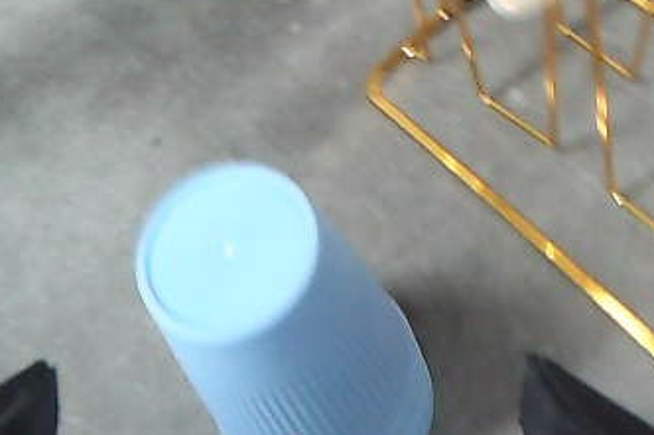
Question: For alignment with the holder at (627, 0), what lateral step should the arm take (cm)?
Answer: 16.8 centimeters right, more or less.

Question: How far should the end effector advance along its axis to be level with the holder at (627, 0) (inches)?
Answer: Close to 13.3 inches.

